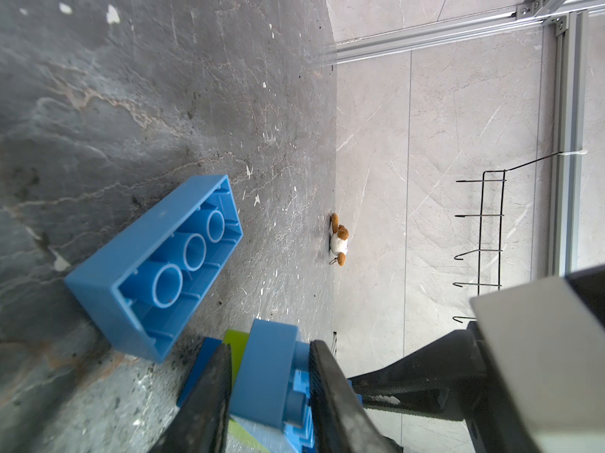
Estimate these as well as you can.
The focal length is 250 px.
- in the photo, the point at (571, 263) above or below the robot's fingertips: above
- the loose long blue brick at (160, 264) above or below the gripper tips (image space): above
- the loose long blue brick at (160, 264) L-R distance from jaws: 3.5 centimetres to the left
